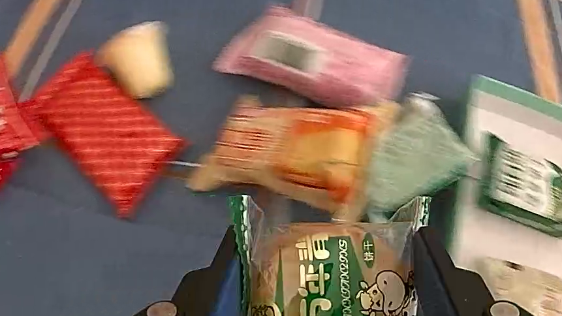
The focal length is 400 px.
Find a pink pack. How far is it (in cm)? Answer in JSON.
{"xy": [284, 49], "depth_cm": 23.8}
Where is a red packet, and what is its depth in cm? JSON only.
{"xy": [118, 143], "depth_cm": 21.8}
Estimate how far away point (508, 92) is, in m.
0.257
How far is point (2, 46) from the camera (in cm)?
24.3
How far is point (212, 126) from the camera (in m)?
0.241
